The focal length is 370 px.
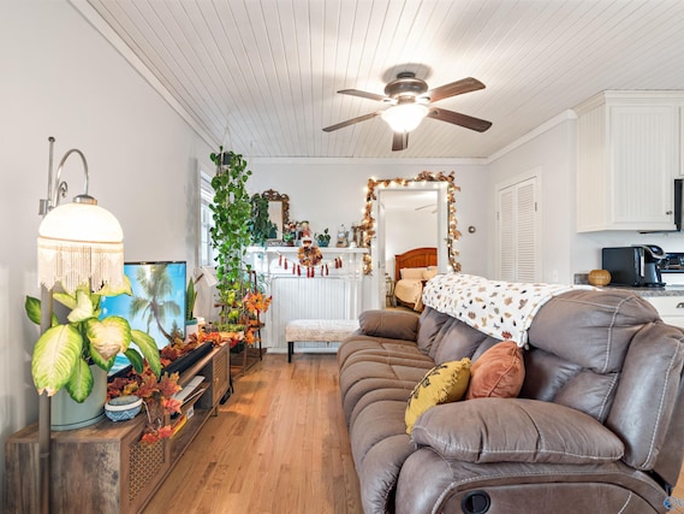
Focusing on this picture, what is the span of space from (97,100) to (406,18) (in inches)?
69.6

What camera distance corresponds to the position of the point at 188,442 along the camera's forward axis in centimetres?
212

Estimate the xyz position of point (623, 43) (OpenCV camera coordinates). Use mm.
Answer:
(1753, -1329, 2371)

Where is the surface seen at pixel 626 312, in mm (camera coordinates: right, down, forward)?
(994, 193, 1328)

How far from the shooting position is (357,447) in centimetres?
154

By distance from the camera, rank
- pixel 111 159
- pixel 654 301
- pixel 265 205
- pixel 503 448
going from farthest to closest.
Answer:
pixel 265 205, pixel 654 301, pixel 111 159, pixel 503 448

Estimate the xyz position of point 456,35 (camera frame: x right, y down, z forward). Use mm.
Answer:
(678, -1319, 2225)

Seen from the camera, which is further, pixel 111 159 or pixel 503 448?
pixel 111 159

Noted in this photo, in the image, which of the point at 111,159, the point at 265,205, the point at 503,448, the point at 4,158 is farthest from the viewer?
the point at 265,205

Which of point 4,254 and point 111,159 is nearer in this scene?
point 4,254

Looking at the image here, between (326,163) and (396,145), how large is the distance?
200 centimetres

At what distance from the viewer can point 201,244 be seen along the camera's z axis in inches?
148

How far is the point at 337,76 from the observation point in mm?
2682

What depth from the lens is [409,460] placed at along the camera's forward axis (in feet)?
4.01

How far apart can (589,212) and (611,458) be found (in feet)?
8.89

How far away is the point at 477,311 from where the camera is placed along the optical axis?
2.13 metres

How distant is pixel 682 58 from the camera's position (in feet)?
8.48

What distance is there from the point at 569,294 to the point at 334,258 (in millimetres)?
3374

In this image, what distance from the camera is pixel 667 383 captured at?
1.19m

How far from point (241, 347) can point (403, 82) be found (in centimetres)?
304

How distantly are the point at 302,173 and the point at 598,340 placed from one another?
13.3 feet

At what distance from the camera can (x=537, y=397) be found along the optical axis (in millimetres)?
1507

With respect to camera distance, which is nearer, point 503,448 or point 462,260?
point 503,448
